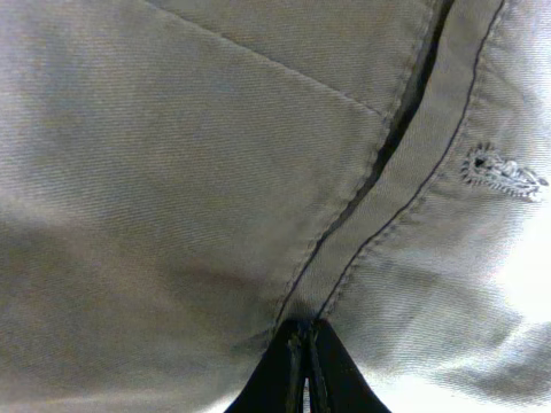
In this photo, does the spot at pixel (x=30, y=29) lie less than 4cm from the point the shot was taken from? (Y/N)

N

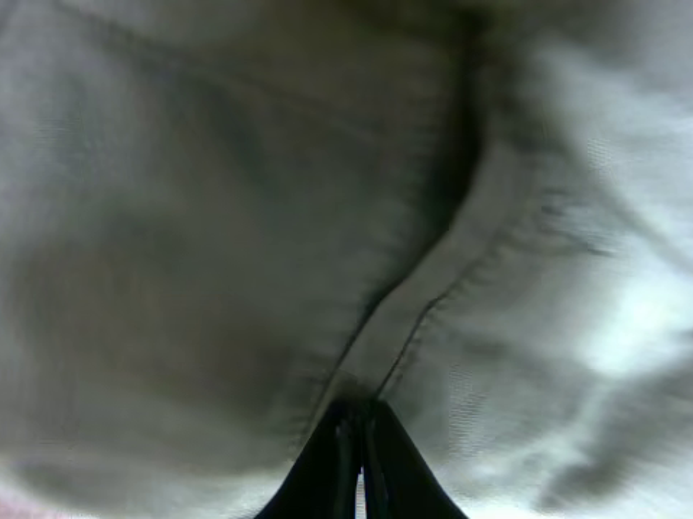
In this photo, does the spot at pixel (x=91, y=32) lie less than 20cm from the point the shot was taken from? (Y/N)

Y

